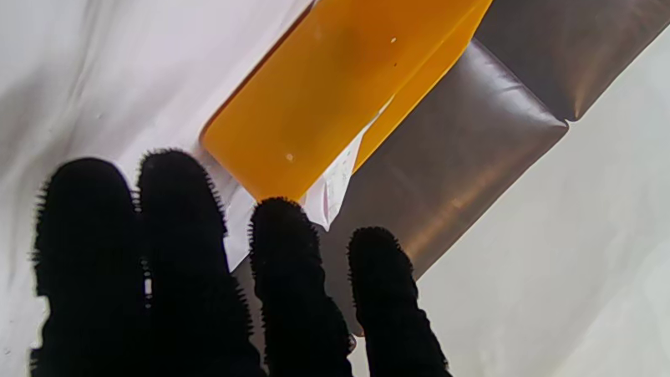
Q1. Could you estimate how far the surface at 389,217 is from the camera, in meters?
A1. 0.576 m.

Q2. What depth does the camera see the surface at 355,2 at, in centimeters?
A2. 23.2 cm or so.

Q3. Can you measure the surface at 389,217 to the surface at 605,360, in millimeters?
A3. Straight line: 309 mm.

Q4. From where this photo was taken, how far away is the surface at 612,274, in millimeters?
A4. 545 mm or so.

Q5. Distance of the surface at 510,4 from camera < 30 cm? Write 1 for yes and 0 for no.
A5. 0

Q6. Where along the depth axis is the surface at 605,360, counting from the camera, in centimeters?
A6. I'd estimate 52.7 cm.

